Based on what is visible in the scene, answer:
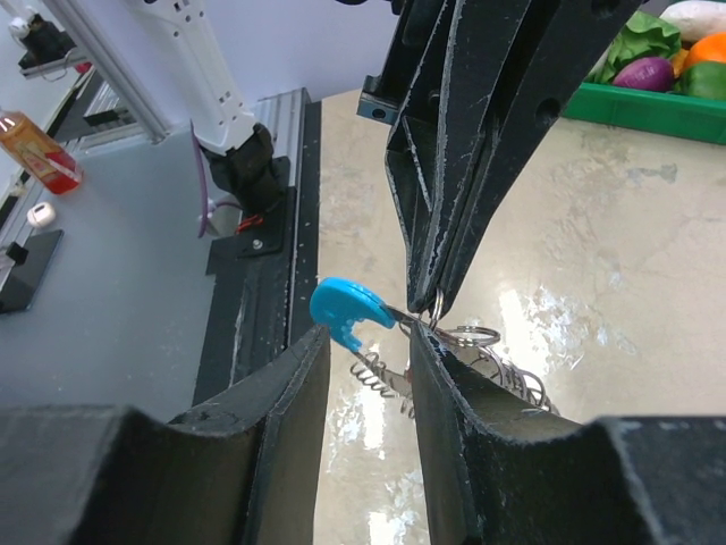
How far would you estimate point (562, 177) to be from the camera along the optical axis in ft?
1.912

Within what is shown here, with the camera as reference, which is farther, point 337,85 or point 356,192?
point 337,85

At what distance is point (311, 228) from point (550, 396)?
386mm

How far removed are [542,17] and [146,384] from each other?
22.92 inches

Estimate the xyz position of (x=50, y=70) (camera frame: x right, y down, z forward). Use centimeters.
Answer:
(-95.3, -61.7, 130.7)

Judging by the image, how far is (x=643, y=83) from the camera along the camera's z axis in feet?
1.816

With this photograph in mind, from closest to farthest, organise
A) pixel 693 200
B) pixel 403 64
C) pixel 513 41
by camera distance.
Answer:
1. pixel 513 41
2. pixel 403 64
3. pixel 693 200

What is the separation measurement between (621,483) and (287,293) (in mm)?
573

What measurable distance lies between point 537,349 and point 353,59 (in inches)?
24.32

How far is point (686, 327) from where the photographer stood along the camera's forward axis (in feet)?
1.439

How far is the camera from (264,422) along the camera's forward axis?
70mm

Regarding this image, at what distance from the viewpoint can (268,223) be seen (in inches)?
25.96

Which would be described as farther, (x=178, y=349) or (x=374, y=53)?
(x=374, y=53)

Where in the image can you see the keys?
(499,363)

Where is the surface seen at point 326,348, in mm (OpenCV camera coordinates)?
(-13, 20, 130)

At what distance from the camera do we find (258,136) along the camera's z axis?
1.881 ft

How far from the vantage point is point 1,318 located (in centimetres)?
70.1

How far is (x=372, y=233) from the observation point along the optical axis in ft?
2.008
